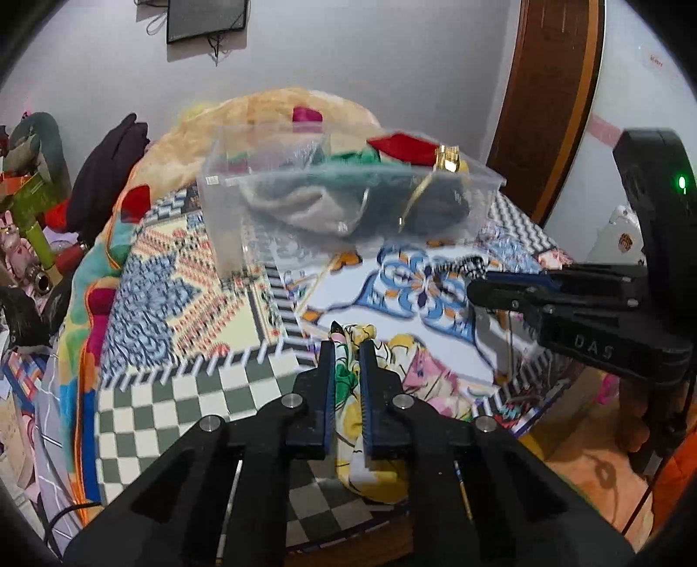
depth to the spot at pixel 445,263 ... 224 mm.
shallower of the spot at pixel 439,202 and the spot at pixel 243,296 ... The spot at pixel 243,296.
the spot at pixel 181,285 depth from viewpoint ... 170 mm.
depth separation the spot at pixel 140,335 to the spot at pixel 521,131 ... 1364 mm.
